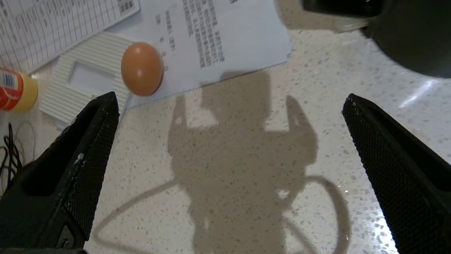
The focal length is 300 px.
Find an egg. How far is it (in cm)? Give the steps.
Location: (142, 65)
Edges: (142, 42), (142, 95)
Apparent span = 95 − 42 = 53 px
Physical span ≈ 5.8 cm
Depth = focal length × physical span ÷ apparent span = 300 × 5.8 ÷ 53 = 32.8 cm
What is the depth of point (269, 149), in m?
0.296
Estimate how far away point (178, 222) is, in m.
0.317
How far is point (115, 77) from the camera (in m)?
0.369
